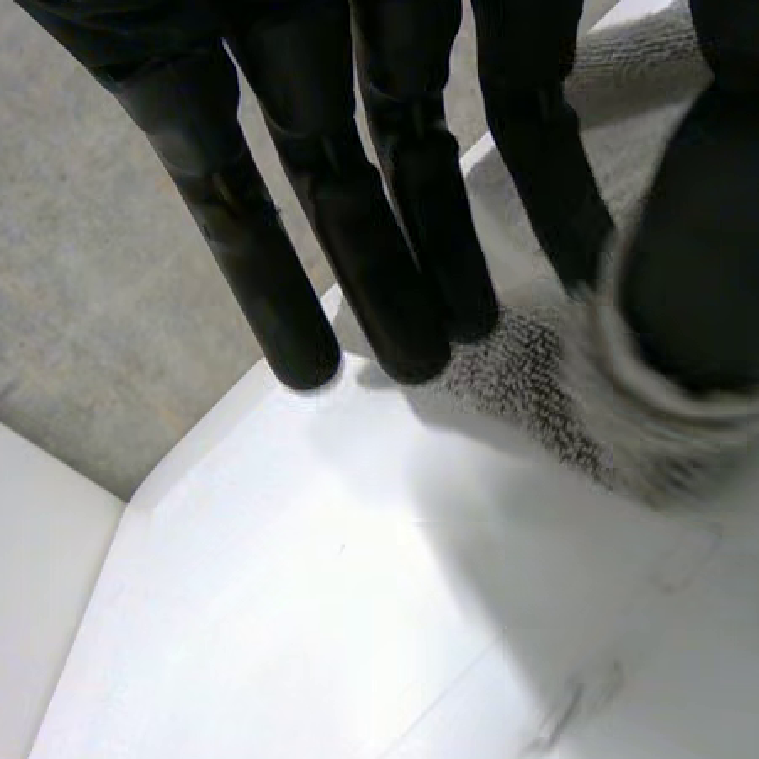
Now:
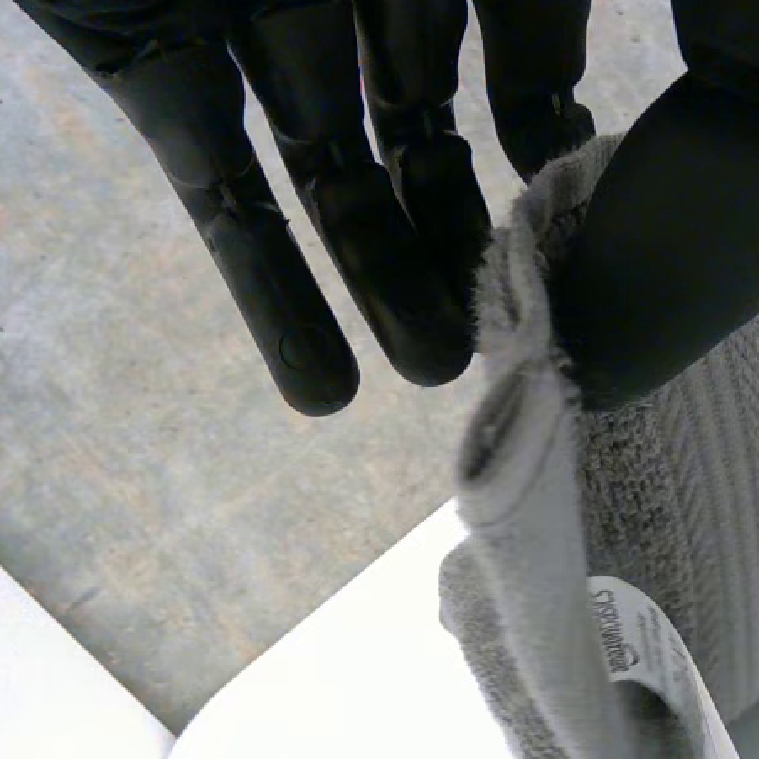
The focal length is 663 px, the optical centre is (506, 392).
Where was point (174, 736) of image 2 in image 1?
[124, 502]
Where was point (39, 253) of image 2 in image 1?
out of view
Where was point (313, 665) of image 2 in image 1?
[233, 416]
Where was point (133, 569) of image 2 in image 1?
[48, 360]
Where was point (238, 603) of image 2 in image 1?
[160, 383]
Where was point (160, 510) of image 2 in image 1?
[61, 301]
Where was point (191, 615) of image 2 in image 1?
[116, 398]
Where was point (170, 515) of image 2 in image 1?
[72, 306]
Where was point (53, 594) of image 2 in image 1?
out of view
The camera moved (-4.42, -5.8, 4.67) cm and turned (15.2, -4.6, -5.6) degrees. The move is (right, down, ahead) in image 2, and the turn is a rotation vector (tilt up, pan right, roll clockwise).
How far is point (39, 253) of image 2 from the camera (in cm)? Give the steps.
Match in image 1: out of view, so can't triangulate
Depth by eye ~ 52.4 cm
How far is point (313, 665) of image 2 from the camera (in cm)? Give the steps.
Match in image 1: (233, 416)
Lens distortion: small
With the camera's turn undone = (233, 416) rotated by (-15.2, 4.6, 5.6) degrees = (274, 569)
Parallax in y = 569 - 665 = -96 px
Pixels from centre = 569 - 392 = 177 px
Depth = (focal length * move down - pixels from centre * move ahead) / parallax = (663 * (-5.8) - 177 * 4.67) / (-96) = (-3845.4 - 826.59) / (-96) = -4671.99 / (-96) = 48.7 cm
